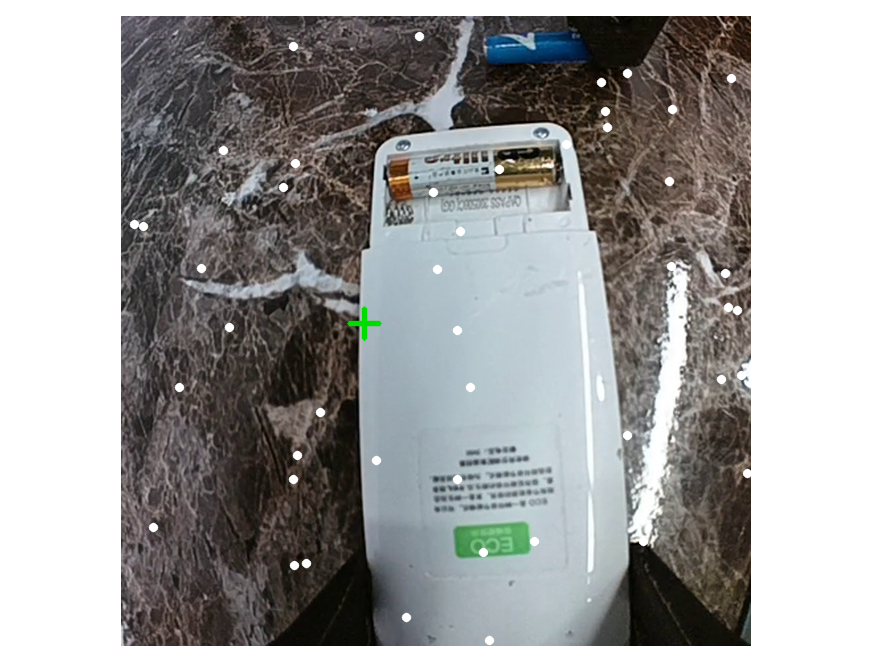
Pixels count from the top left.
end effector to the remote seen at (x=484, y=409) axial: 1.3 centimeters
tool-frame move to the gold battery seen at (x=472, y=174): left: 0.8 centimeters, then up: 7.8 centimeters, then forward: 5.2 centimeters
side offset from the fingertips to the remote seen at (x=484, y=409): left: 0.4 centimeters
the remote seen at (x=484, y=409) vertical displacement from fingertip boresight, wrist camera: up: 3.6 centimeters
